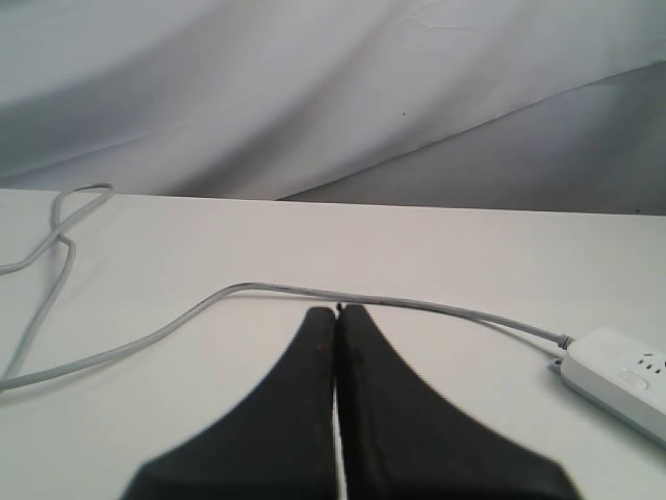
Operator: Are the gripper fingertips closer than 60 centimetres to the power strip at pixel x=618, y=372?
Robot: Yes
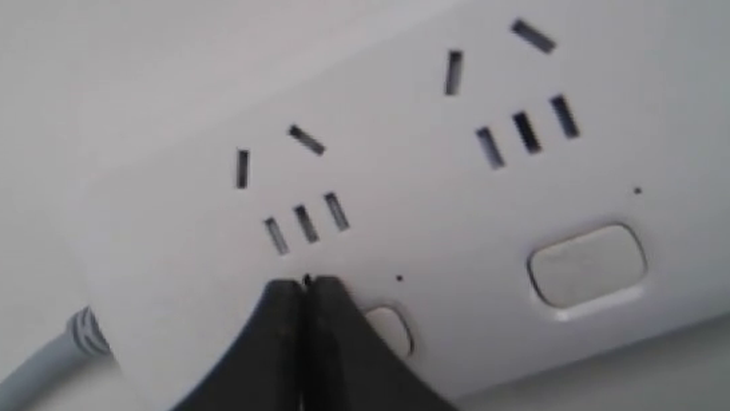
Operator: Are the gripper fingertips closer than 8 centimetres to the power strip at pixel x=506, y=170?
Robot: Yes
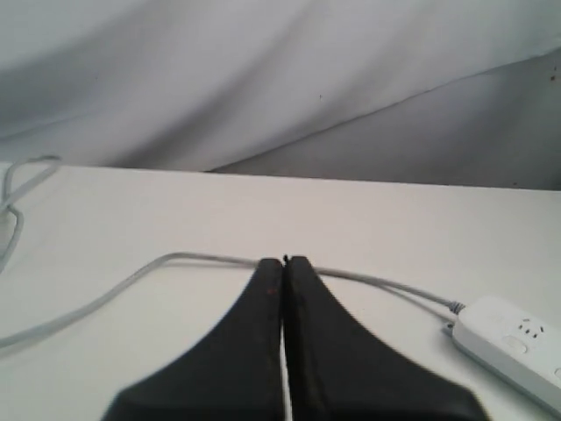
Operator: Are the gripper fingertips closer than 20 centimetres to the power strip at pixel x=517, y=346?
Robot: No
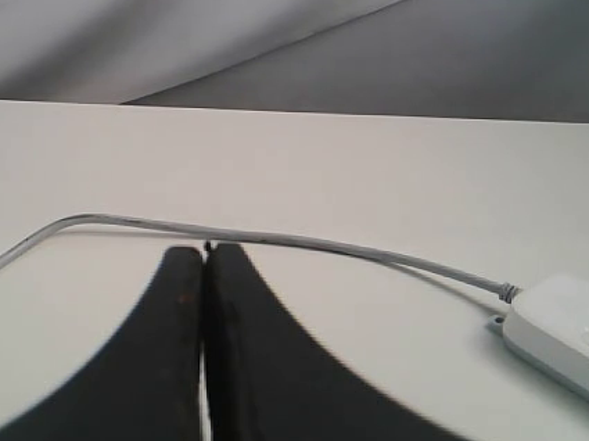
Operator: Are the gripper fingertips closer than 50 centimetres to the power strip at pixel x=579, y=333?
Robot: Yes
